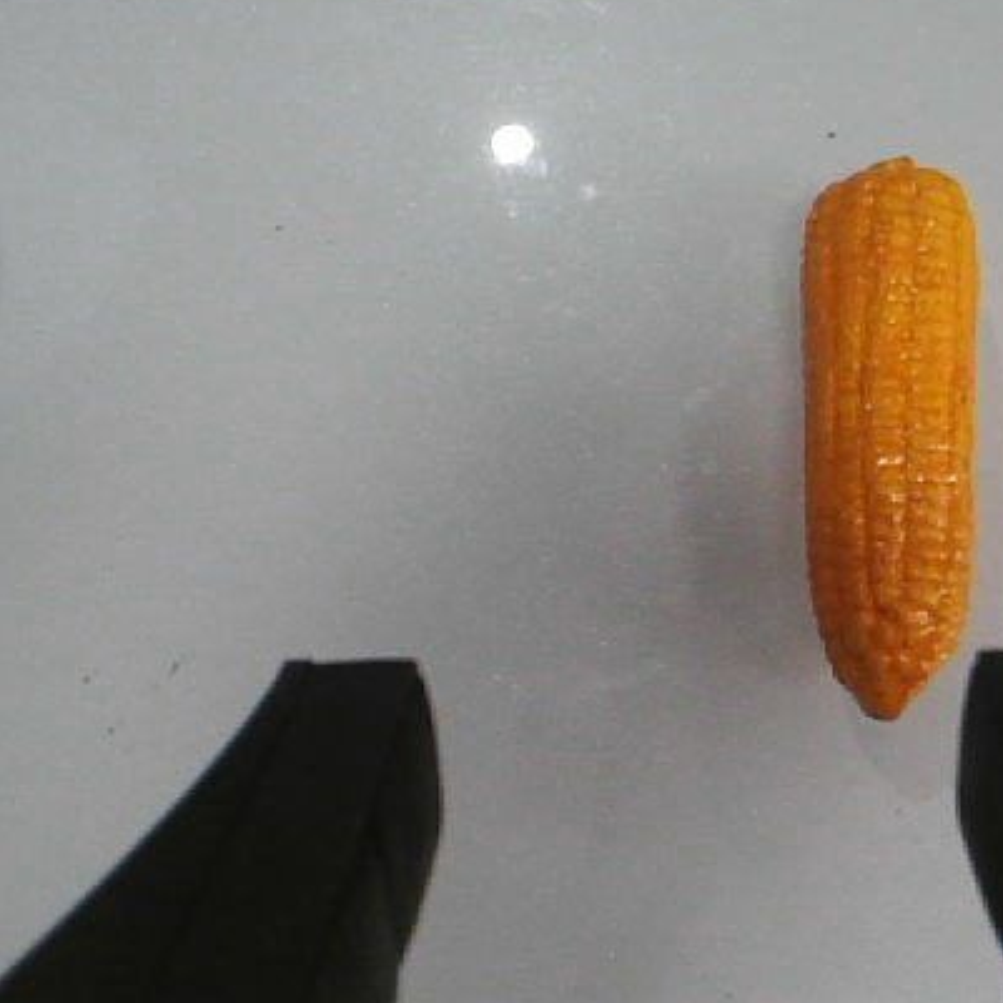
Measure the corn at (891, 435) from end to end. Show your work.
Real span ≈ 13.4 cm
Opposite edges: (891, 161), (891, 718)
Span in the image = 718 - 161 = 557 px
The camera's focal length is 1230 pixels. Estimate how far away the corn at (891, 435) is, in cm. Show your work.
Distance from the camera = focal length * real span / span in the image = 1230 * 13.4 / 557 = 29.6 cm
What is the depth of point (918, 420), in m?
0.285
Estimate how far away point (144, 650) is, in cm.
32.6
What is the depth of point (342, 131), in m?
0.369
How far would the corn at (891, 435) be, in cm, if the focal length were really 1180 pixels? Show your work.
Distance from the camera = focal length * real span / span in the image = 1180 * 13.4 / 557 = 28.4 cm
